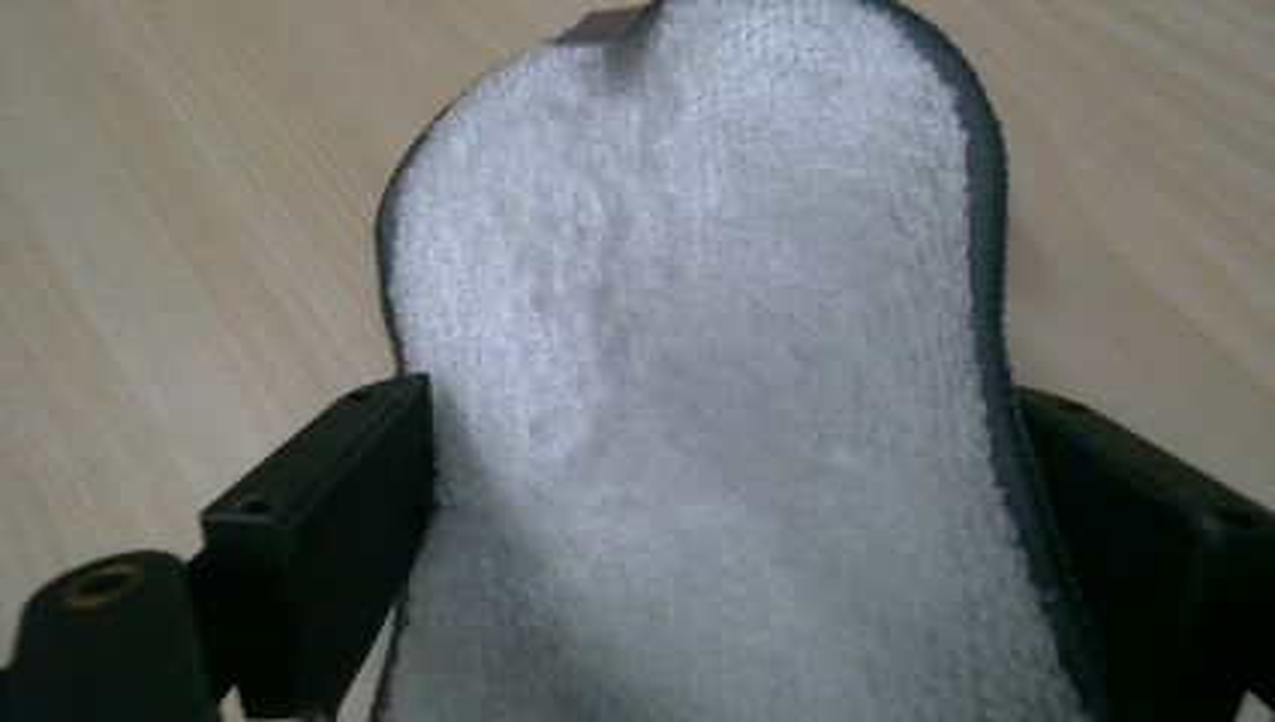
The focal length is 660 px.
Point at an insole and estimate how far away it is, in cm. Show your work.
Pixel: (723, 374)
Edge pixels: (404, 361), (999, 361)
Size in pixels = 999 − 404 = 595 px
Physical size ≈ 7.9 cm
Distance from the camera = focal length × physical size / size in pixels = 660 × 7.9 / 595 = 8.8 cm
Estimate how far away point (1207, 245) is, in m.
0.114
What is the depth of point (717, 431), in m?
0.085
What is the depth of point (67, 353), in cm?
12.0
